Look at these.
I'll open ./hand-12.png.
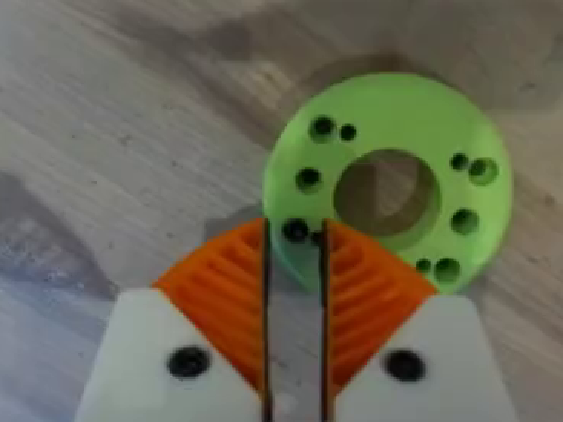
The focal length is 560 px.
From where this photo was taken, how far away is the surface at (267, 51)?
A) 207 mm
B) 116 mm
A)

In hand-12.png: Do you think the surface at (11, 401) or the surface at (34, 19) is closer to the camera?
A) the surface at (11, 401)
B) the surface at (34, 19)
B)

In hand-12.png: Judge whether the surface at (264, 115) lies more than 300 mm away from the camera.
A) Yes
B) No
B)

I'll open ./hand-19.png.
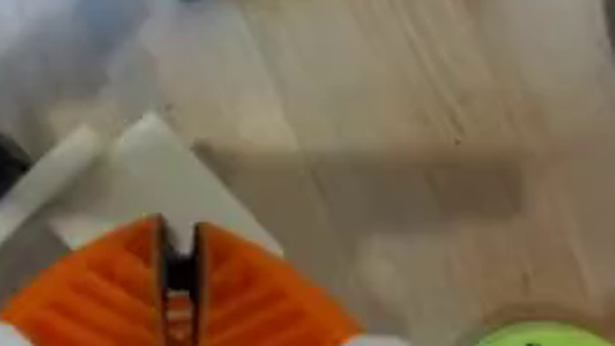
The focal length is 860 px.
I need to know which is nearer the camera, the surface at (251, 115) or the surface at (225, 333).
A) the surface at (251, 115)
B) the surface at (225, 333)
B)

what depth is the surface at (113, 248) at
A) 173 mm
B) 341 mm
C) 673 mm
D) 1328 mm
A)

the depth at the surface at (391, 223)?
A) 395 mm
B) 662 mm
A)

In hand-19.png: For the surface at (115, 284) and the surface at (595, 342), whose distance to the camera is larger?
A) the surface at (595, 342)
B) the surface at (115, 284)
A)

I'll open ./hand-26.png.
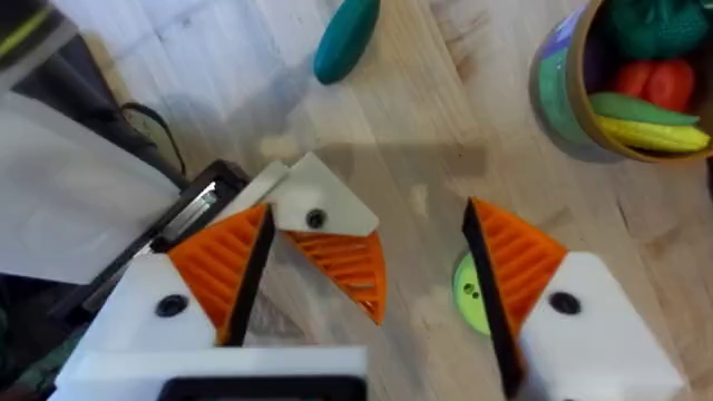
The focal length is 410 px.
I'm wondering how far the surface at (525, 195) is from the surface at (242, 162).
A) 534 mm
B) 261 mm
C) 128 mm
B)

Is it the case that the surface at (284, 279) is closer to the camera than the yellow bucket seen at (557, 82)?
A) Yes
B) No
B)

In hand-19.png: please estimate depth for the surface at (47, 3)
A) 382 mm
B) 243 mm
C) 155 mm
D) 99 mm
A)

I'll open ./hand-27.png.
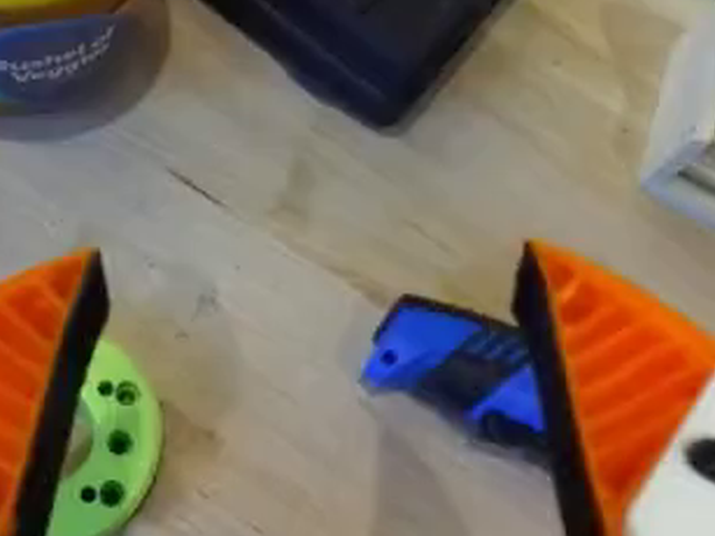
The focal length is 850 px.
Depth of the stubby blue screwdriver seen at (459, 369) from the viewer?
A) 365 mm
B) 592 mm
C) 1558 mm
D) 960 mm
A)

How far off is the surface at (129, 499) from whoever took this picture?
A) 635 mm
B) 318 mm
B)

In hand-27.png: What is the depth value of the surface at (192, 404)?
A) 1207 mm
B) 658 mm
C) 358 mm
C)

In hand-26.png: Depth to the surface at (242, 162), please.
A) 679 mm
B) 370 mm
B)

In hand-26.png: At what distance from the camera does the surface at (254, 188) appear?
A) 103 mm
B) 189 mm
B)

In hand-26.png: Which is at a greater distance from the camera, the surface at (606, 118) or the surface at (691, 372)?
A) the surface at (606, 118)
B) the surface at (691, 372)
B)

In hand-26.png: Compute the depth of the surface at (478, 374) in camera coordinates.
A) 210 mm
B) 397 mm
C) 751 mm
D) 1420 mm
B)

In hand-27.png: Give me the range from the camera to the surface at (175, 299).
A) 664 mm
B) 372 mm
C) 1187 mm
B)

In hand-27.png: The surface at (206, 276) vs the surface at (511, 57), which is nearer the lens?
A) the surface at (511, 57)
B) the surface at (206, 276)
B)

